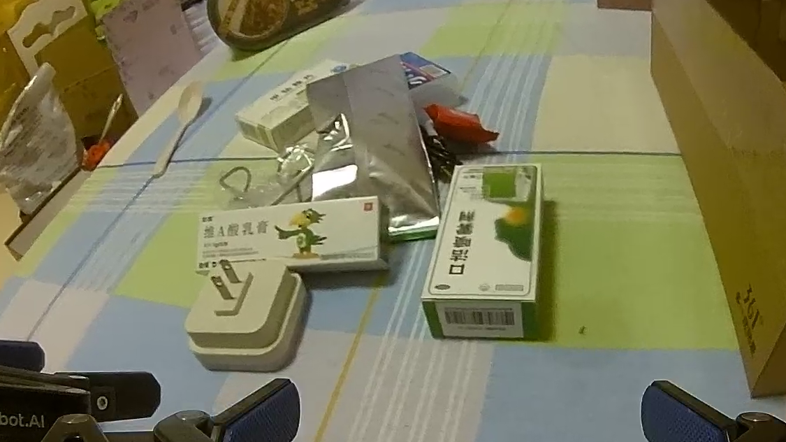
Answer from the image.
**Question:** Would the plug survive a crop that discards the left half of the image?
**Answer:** No

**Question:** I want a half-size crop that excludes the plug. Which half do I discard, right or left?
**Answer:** Left

